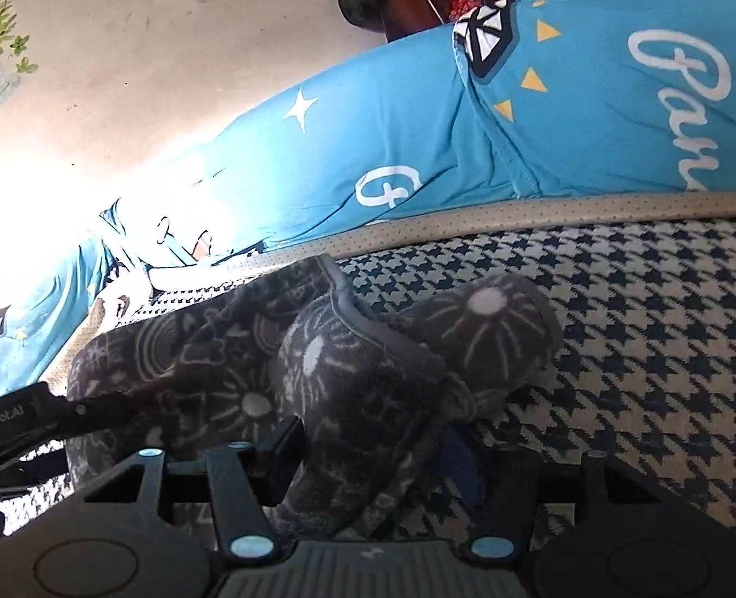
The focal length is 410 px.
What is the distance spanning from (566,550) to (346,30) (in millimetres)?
1854

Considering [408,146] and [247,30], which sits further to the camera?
[247,30]

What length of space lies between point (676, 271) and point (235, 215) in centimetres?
49.0

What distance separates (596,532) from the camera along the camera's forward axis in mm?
52

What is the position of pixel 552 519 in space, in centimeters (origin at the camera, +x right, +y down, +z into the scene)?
(8.0, 9.3, 14.4)

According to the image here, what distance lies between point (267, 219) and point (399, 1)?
1380 mm

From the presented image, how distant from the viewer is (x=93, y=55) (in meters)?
0.820

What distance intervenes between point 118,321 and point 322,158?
18.68 inches

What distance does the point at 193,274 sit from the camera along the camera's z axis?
1.891ft

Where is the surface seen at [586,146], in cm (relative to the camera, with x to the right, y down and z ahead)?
(16.9, -12.3, 27.2)

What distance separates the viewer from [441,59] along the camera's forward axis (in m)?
0.303

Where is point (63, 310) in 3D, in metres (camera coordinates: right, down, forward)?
(-0.533, 0.009, 0.572)

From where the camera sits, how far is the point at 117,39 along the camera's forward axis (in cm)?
85.7

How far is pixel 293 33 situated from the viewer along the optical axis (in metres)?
1.293

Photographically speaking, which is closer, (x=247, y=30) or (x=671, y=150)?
(x=671, y=150)

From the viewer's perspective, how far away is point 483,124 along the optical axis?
305 mm

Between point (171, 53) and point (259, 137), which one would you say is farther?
point (171, 53)

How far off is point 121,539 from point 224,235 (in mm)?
535

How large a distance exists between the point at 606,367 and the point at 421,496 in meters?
0.118

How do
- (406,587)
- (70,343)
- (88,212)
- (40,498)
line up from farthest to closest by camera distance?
(88,212), (70,343), (40,498), (406,587)

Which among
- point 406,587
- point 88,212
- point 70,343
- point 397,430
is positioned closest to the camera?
point 406,587

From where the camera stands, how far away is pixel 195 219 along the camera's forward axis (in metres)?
0.561

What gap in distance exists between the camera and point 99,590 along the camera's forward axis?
0.120 feet
